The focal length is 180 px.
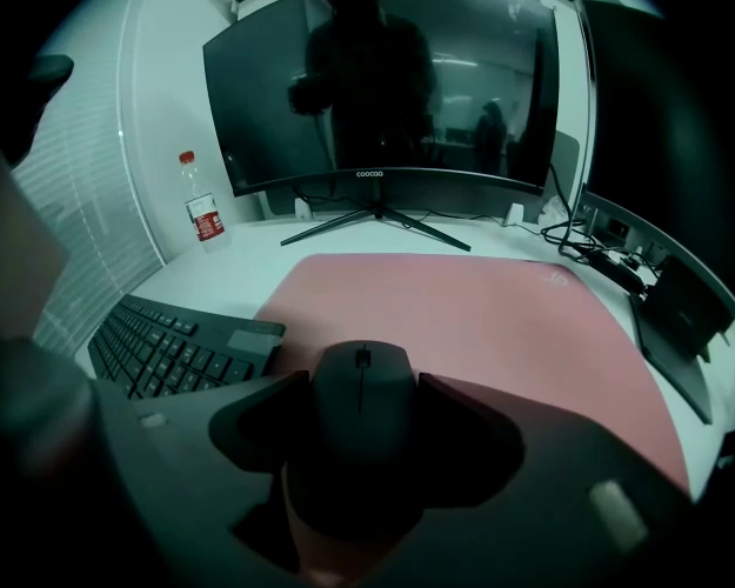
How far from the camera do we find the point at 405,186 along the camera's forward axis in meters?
0.349

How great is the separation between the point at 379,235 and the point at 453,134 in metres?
0.203

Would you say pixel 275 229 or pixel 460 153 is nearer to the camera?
pixel 460 153

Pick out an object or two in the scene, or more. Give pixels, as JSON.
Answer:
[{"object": "mouse", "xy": [361, 388]}]

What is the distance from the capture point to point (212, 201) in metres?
0.274

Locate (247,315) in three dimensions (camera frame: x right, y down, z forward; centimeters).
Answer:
(-13.5, 2.5, 17.7)

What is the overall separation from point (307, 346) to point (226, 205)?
0.679 meters

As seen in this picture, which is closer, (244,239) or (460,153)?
(460,153)

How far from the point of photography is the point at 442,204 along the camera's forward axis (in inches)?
14.23

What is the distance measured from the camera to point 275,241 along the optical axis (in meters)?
0.334

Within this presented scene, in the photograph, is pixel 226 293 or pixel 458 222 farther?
pixel 458 222

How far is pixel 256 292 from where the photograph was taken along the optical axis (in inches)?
8.22

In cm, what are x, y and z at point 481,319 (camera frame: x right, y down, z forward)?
(10.6, 2.4, 14.9)

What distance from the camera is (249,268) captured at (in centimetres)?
25.7

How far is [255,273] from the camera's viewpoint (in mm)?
243

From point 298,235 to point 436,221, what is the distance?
0.965ft

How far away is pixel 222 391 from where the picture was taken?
0.051 meters

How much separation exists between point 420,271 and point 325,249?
15.8 centimetres
